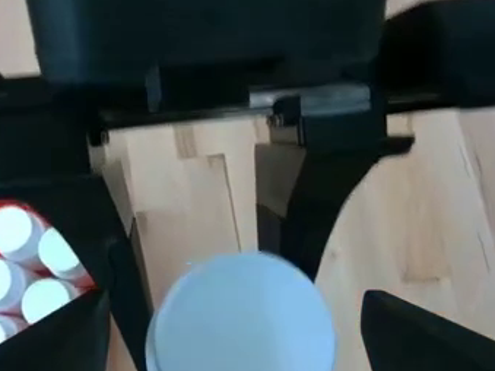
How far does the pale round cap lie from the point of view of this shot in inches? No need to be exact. Roughly 4 in.
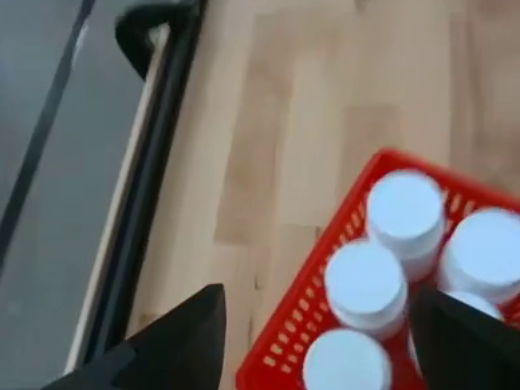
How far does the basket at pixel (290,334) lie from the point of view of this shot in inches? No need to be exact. Roughly 9 in.
